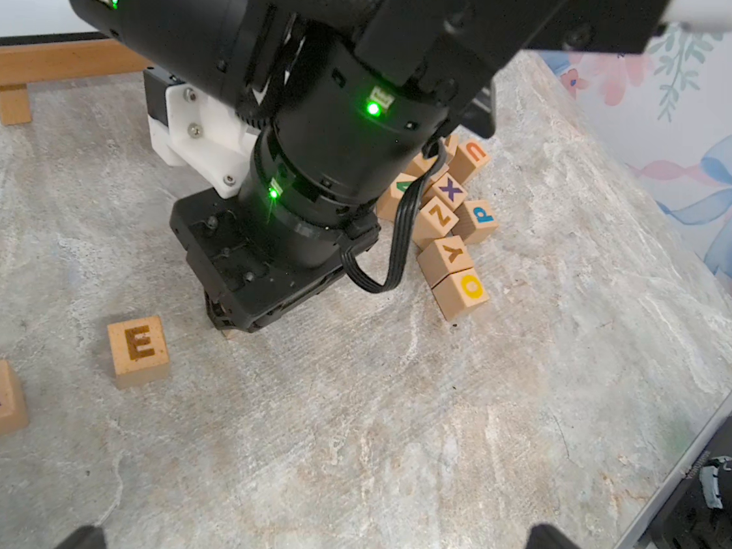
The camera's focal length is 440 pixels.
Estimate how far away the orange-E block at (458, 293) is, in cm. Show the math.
True size ≈ 3.9 cm
Edges: (438, 304), (481, 282)
Apparent size = √((481 − 438)² + (304 − 282)²) = 48 px
Distance from the camera = focal length × true size / apparent size = 440 × 3.9 / 48 = 35.8 cm
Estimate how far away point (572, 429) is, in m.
0.380
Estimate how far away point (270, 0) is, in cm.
12.5
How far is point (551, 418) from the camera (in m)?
0.378
